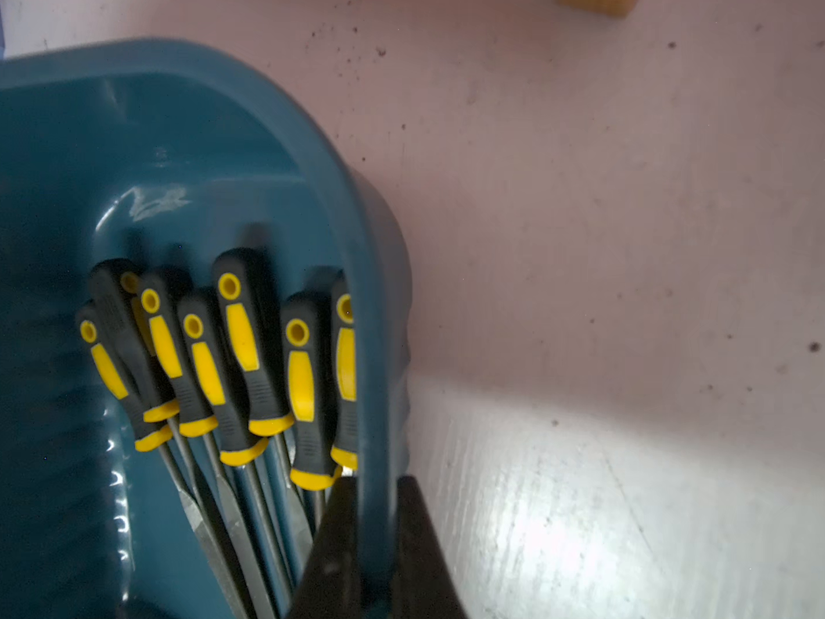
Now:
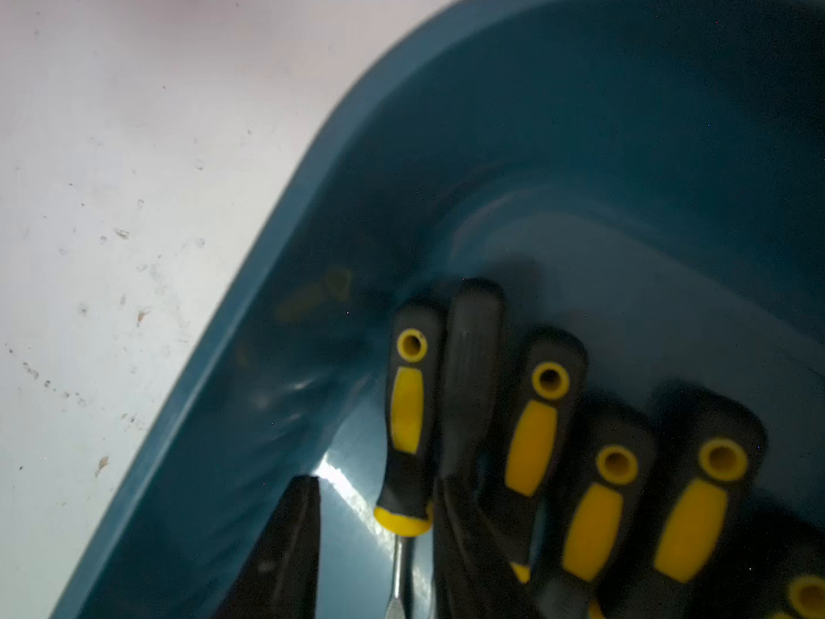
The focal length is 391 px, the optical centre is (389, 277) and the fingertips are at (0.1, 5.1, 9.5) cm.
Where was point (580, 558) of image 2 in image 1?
[213, 391]
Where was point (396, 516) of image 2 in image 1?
[147, 437]
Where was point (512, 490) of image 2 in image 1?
[173, 377]
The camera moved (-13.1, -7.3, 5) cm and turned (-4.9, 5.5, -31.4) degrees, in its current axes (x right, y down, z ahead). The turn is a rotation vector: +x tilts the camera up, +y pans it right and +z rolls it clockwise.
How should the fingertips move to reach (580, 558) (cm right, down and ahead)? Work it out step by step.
Same point in image 1: (213, 391)
Lens distortion: small
Corrected for the turn = (213, 391) rotated by (4.9, -5.5, 31.4) degrees = (143, 240)
Parallax in x = 143 - 580 = -437 px
Pixels from centre = 143 - 389 = -246 px
Depth = (focal length × move right - pixels from centre × move ahead) / parallax = (391 × (-13.1) - (-246) × 5) / (-437) = (-5122.1 - (-1230)) / (-437) = -3892.1 / (-437) = 8.9 cm
Right of the camera ≈ 4.4 cm
Down from the camera ≈ 6.0 cm
From the fingertips = (right, down, depth) - fingertips = (4.4, 6.0, 8.9) - (0.1, 5.1, 9.5) = (4.3, 0.9, -0.6) cm
Would closing now pinch that exact spot? maybe
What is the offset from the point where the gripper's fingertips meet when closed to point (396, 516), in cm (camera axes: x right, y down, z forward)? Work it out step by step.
Same point in image 1: (147, 437)
Lens distortion: small
Corrected for the turn = (147, 437) rotated by (4.9, -5.5, 31.4) degrees = (54, 245)
Parallax in x = 54 - 396 = -342 px
Pixels from centre = 54 - 389 = -335 px
Depth = (focal length × move right - pixels from centre × move ahead) / parallax = (391 × (-13.1) - (-335) × 5) / (-342) = (-5122.1 - (-1675)) / (-342) = -3447.1 / (-342) = 10.1 cm
Right of the camera ≈ 0.2 cm
Down from the camera ≈ 5.8 cm
From the fingertips = (right, down, depth) - fingertips = (0.2, 5.8, 10.1) - (0.1, 5.1, 9.5) = (0.1, 0.7, 0.6) cm
Would closing now pinch that exact spot? yes
